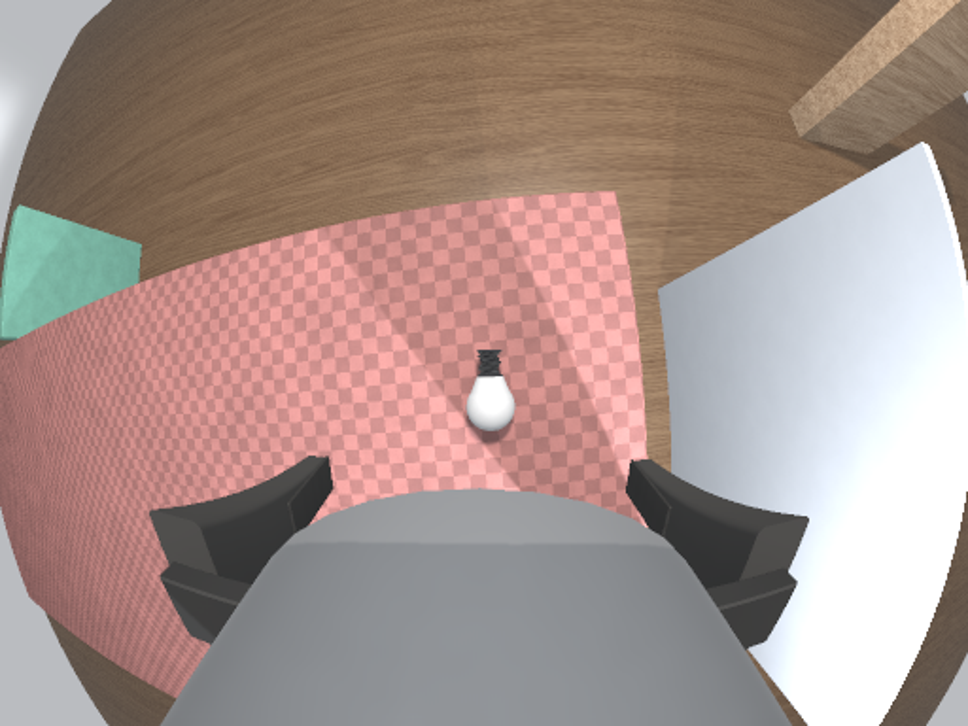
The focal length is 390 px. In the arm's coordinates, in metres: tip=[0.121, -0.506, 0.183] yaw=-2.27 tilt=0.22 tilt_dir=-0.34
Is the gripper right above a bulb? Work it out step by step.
Bulb: pixel (490, 396)
Where the gripper would land: (501, 403)
Error right in the picture ~ -0.010 m
Error up in the picture ~ 0.007 m
Picture right, in the arm's axes = (cos(yaw), sin(yaw)) = (cos(-2.27), sin(-2.27)) = (-0.644, -0.765)
Picture up, in the arm's axes = (-sin(yaw), cos(yaw)) = (0.765, -0.644)
Move = error right * picture right + error up * picture up = -0.010 * (-0.644, -0.765) + 0.007 * (0.765, -0.644) = (0.012, 0.003) m
New position = tip + move = (0.121, -0.506) + (0.012, 0.003) = (0.133, -0.503) m
Length of the move = sqrt(0.012**2 + 0.003**2) = 0.012 m
Lined up (within 0.02 m)? 0.012 < 0.02, so yes
